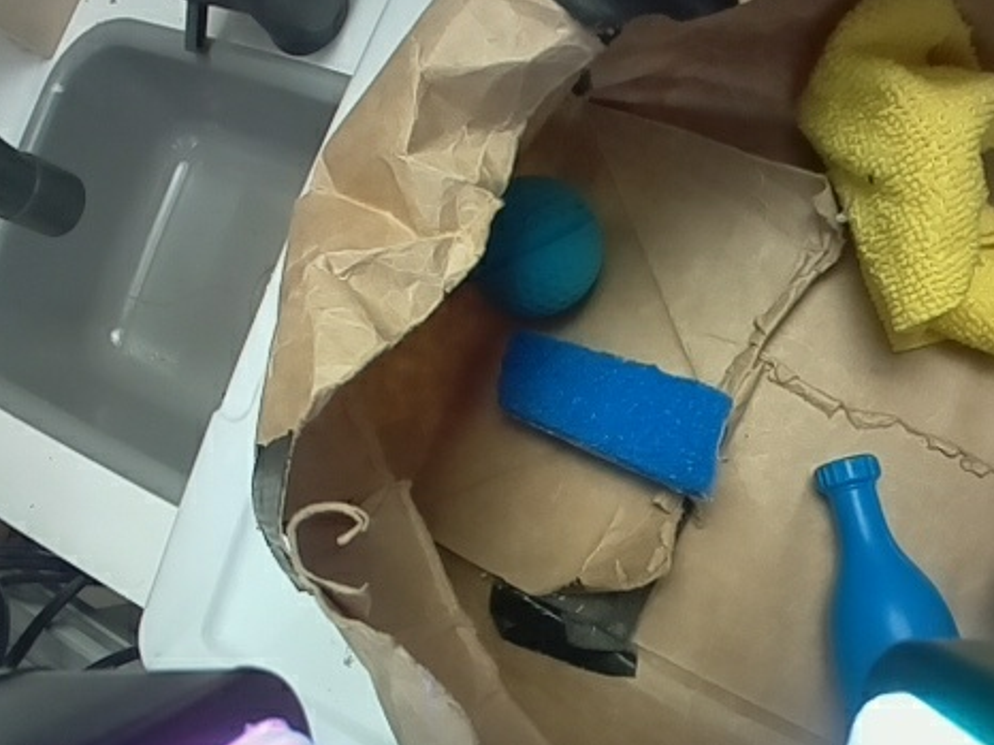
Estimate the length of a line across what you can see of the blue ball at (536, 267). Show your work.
True span ≈ 3.9 cm
Endpoints: (514, 315), (572, 189)
Span in pixels = √((572 − 514)² + (315 − 189)²) = 139 px
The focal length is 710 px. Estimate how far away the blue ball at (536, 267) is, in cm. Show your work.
Distance from the camera = focal length × true span / span in pixels = 710 × 3.9 / 139 = 19.9 cm
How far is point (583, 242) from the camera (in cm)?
20.0
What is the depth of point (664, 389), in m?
0.188
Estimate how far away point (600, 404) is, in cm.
19.1
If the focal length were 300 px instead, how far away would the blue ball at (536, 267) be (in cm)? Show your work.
Distance from the camera = focal length × true span / span in pixels = 300 × 3.9 / 139 = 8.4 cm
